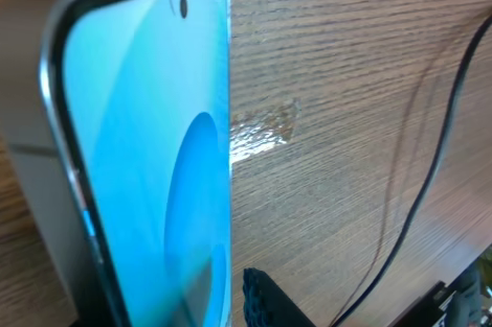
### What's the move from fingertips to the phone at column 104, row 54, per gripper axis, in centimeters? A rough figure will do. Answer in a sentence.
For the jaws to reach the phone at column 104, row 54, they need to travel 2 centimeters to the left, 6 centimeters up and 1 centimeter back.

